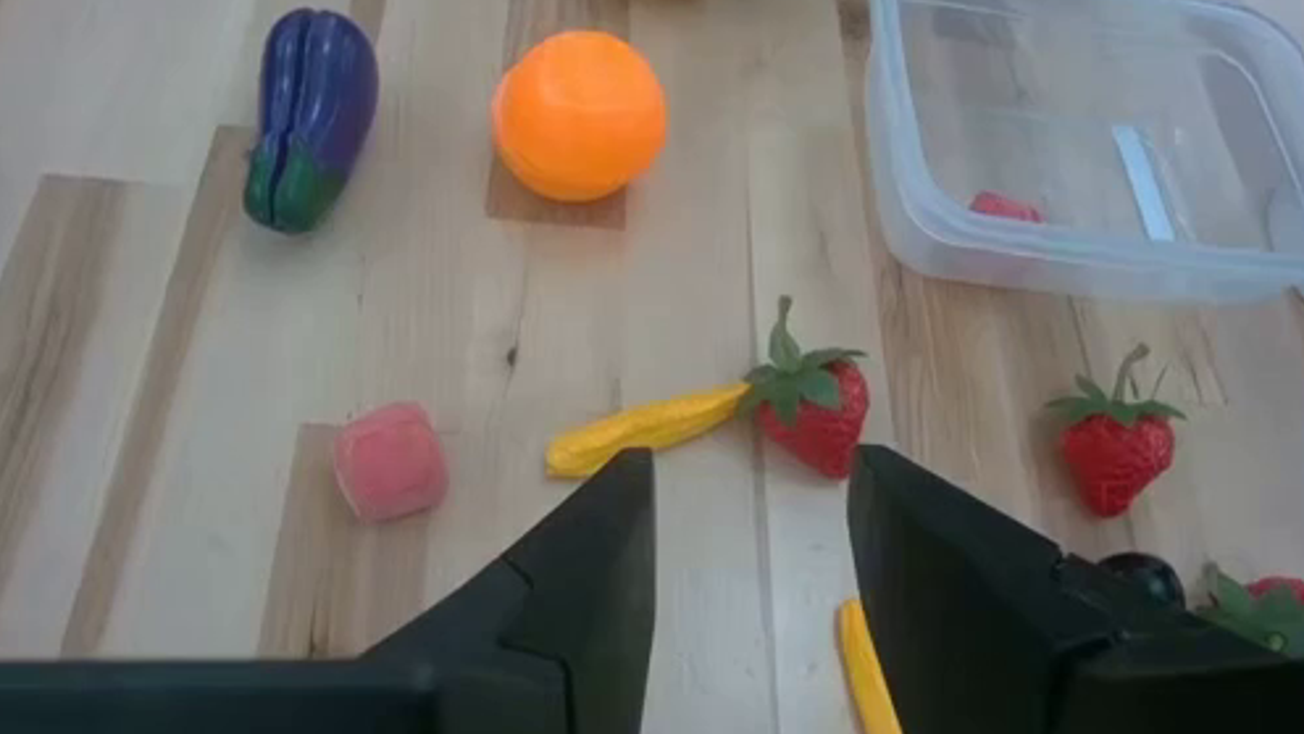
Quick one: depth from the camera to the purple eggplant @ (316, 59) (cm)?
Estimated at 25.4 cm.
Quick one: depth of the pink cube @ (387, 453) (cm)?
Estimated at 21.5 cm.
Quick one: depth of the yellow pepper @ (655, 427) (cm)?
Estimated at 24.8 cm.
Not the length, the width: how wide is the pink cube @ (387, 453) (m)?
0.025 m
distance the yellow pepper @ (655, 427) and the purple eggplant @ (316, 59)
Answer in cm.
Straight line: 14.9 cm.
